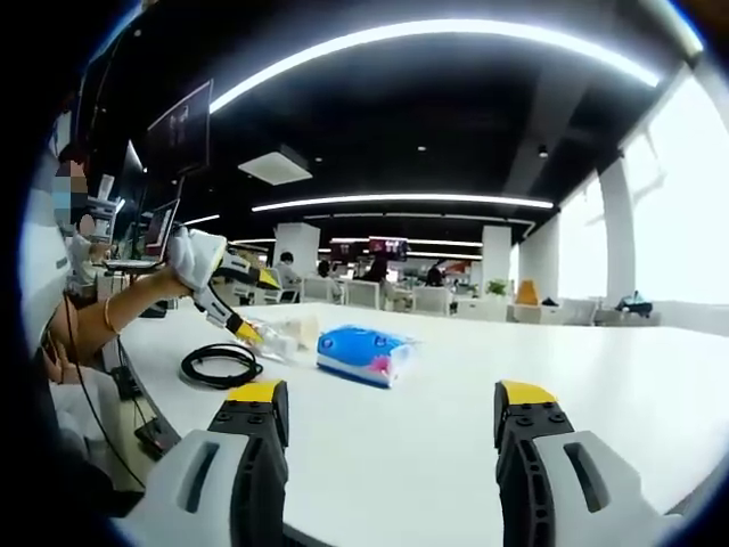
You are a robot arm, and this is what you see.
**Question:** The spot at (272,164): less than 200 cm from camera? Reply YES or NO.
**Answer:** NO

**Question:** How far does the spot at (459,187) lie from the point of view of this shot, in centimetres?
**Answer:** The depth is 440.3 cm.

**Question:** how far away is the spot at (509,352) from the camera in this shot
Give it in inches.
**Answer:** It's roughly 21.4 in from the lens.

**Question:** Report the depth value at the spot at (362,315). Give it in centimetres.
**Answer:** Somewhere near 107.6 cm.

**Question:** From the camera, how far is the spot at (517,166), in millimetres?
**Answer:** Somewhere near 3346 mm.

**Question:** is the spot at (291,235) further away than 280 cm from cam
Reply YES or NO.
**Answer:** YES

